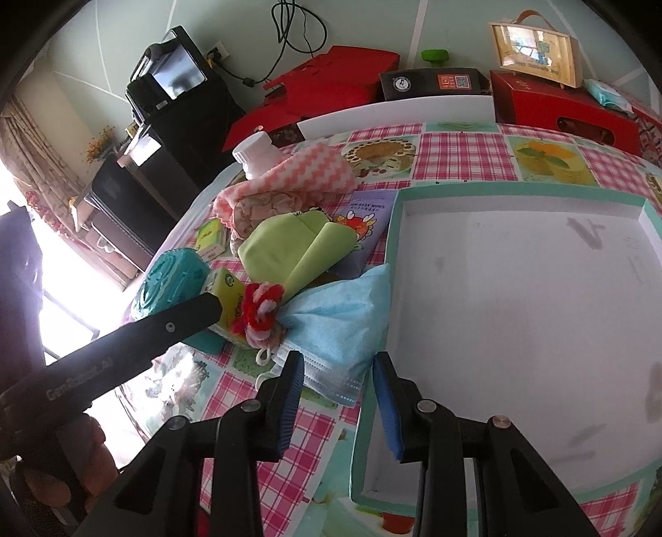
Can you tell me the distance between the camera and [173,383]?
223 mm

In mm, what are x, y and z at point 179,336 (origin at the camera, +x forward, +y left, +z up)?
(109, 78, -23)

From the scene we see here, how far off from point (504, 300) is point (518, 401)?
0.223ft

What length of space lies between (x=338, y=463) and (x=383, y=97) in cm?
53.8

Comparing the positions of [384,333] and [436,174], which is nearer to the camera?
[384,333]

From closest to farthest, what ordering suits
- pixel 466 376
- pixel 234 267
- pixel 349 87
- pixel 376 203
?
1. pixel 466 376
2. pixel 376 203
3. pixel 234 267
4. pixel 349 87

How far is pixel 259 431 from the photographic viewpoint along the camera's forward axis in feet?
0.220

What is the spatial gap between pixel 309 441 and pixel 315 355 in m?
0.068

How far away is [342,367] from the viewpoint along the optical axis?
113mm

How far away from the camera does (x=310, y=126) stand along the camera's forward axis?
453 mm

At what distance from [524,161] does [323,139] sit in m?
0.330

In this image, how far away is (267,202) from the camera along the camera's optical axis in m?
0.255

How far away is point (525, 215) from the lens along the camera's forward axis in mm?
168

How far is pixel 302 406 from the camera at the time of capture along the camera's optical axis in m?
0.164

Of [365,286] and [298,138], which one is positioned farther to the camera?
[298,138]

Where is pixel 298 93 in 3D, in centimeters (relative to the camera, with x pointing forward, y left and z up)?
(40.4, 7.7, 40.8)

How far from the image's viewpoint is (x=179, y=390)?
0.215m

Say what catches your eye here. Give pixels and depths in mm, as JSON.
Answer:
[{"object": "checkered counter", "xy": [463, 157], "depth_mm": 242}, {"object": "white tray", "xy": [517, 289], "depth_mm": 143}]
